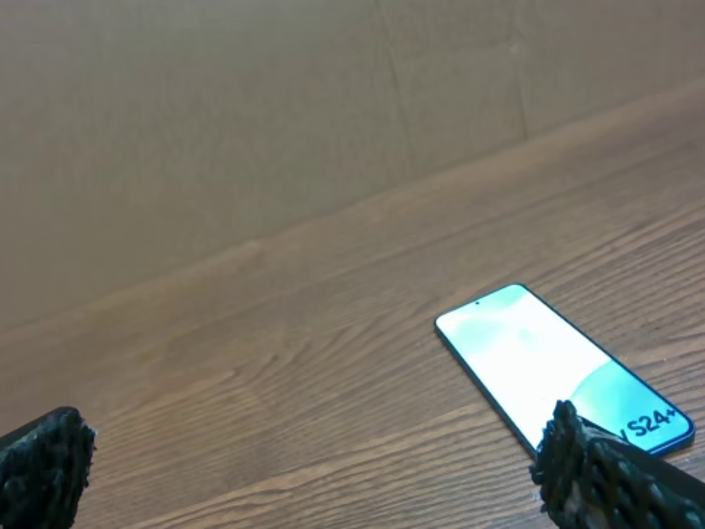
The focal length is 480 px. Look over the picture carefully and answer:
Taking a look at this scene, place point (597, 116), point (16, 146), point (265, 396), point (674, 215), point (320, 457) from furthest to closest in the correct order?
point (597, 116), point (16, 146), point (674, 215), point (265, 396), point (320, 457)

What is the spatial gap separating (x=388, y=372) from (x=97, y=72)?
0.456 m

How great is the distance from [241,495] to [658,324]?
285 mm

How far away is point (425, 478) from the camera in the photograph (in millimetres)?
269

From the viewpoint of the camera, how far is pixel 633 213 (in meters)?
0.421

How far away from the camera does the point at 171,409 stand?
384mm

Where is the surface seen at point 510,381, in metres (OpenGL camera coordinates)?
(0.097, -0.072, -0.300)

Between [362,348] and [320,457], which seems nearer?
[320,457]

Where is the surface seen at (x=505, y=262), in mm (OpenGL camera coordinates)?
(130, 2, -416)

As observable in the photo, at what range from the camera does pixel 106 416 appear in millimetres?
399

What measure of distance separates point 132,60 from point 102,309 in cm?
30.4

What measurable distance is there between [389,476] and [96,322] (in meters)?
0.443

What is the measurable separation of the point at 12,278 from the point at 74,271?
80 mm

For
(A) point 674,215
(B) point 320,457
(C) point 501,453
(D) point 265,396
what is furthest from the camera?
(A) point 674,215

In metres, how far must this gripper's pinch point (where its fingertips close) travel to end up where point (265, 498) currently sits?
0.226

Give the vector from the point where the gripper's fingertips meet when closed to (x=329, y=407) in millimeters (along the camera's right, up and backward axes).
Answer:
(-10, -67, -240)

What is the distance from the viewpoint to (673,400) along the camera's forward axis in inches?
10.48

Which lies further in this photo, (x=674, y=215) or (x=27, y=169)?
(x=27, y=169)

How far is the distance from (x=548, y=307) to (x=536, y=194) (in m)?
0.193

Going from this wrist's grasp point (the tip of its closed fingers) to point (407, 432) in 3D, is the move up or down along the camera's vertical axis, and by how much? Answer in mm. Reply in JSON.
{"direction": "down", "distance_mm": 70}

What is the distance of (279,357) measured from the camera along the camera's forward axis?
15.66 inches

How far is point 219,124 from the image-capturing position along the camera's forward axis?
22.00 inches

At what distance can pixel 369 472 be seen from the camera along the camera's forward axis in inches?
11.11

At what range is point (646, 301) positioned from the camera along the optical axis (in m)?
0.332

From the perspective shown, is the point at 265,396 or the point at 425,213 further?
the point at 425,213

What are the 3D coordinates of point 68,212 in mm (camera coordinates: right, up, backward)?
(-354, 65, -570)

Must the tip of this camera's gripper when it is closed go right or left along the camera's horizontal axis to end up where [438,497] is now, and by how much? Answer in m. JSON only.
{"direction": "right", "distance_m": 0.053}
